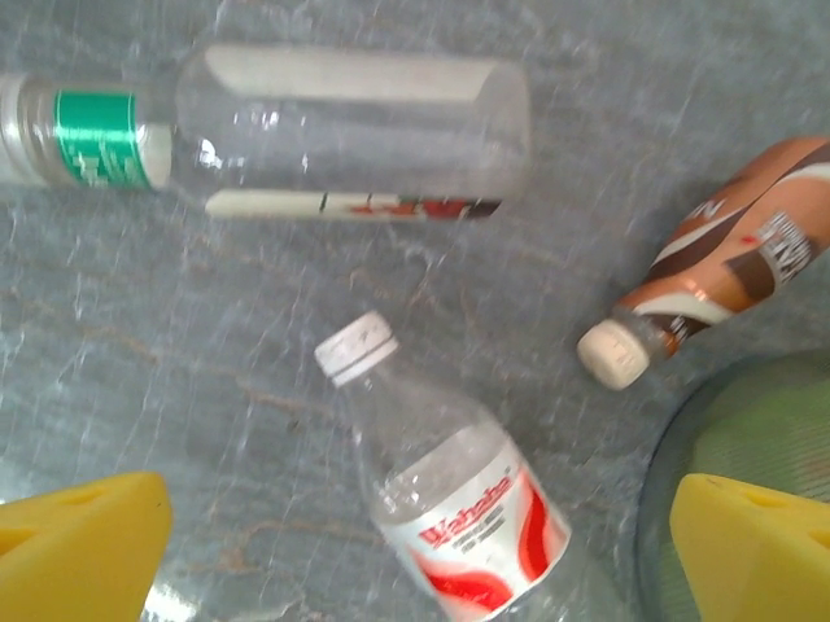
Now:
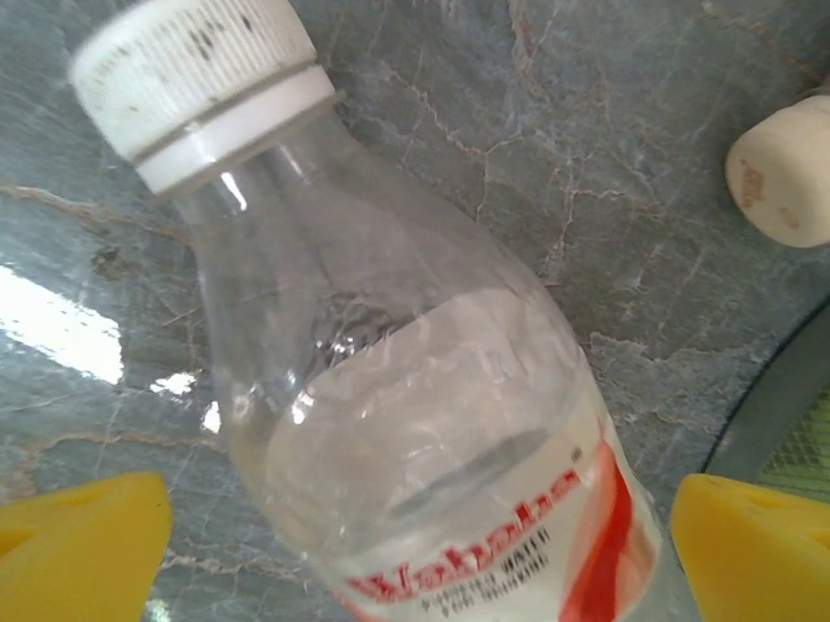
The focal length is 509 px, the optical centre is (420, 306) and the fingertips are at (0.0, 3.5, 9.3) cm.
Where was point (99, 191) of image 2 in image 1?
[293, 395]
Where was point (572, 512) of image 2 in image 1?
[512, 498]
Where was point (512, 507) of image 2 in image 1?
[484, 490]
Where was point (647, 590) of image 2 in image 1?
[565, 550]
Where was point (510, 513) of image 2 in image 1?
[483, 493]
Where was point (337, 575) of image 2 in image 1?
[415, 532]
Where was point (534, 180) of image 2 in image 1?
[485, 372]
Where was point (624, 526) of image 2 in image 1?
[542, 513]
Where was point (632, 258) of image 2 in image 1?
[545, 407]
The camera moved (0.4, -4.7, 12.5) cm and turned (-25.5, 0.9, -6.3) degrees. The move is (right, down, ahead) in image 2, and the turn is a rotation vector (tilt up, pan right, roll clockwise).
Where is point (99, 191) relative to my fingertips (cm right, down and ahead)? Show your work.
Match in image 1: (293, 395)
Lens distortion: small
With the camera's turn undone = (293, 395) rotated by (25.5, -0.9, 6.3) degrees = (284, 149)
Parallax in x = 284 - 99 = 185 px
Pixels from centre = 284 - 420 = -136 px
Depth = (focal length * move right - pixels from centre * move ahead) / parallax = (509 * 0.4 - (-136) * 12.5) / 185 = (203.6 - (-1700)) / 185 = 1903.6 / 185 = 10.3 cm
Right of the camera = (x - centre x) * depth / focal length = (99 - 420) * 10.3 / 509 = -6.5 cm
Down from the camera = (y - centre y) * depth / focal length = (191 - 306) * 10.3 / 509 = -2.3 cm
From the fingertips = (right, down, depth) - fingertips = (-6.5, -2.3, 10.3) - (0.0, 3.5, 9.3) = (-6.5, -5.8, 1.0) cm
Between the fingers? no
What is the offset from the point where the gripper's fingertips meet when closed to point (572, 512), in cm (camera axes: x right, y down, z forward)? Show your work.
Match in image 1: (512, 498)
Lens distortion: small
With the camera's turn undone = (512, 498) rotated by (25.5, -0.9, 6.3) degrees = (490, 271)
Parallax in y = 271 - 512 = -241 px
Pixels from centre = 271 - 306 = -35 px
Depth = (focal length * move down - pixels from centre * move ahead) / parallax = (509 * (-4.7) - (-35) * 12.5) / (-241) = (-2392.3 - (-437.5)) / (-241) = -1954.8 / (-241) = 8.1 cm
Right of the camera = (x - centre x) * depth / focal length = (572 - 420) * 8.1 / 509 = 2.4 cm
Down from the camera = (y - centre y) * depth / focal length = (512 - 306) * 8.1 / 509 = 3.3 cm
From the fingertips = (right, down, depth) - fingertips = (2.4, 3.3, 8.1) - (0.0, 3.5, 9.3) = (2.4, -0.2, -1.2) cm
Between the fingers? maybe
